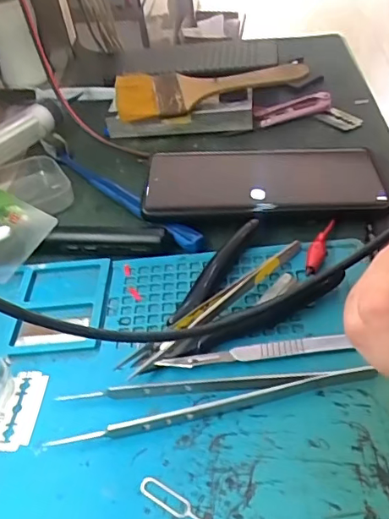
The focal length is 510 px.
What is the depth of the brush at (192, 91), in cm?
43.4
